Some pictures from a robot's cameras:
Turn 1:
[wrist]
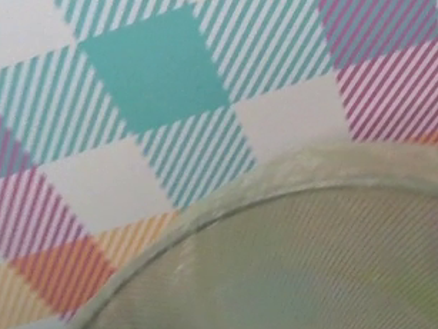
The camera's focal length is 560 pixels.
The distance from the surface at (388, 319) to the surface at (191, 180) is 22.7 centimetres.
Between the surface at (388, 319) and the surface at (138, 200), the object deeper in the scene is the surface at (138, 200).
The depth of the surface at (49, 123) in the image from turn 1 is 47.5 centimetres.
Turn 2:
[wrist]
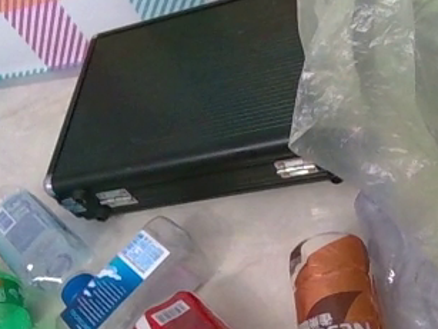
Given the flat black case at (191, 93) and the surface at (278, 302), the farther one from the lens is the flat black case at (191, 93).
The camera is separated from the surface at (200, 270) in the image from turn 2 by 45.2 centimetres.
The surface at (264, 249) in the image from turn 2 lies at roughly 45.7 centimetres from the camera.
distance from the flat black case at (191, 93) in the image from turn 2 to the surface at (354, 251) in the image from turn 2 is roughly 22.1 centimetres
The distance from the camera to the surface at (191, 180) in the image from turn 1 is 51.1 centimetres.
